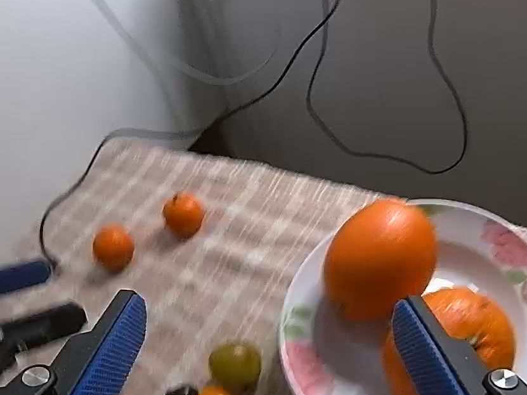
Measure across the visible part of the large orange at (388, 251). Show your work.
True size ≈ 7.5 cm
Edges: (326, 297), (430, 222)
Apparent size = √((430 − 326)² + (297 − 222)²) = 128 px
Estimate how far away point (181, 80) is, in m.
0.631
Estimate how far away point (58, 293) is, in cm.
33.3
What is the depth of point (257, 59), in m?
0.622
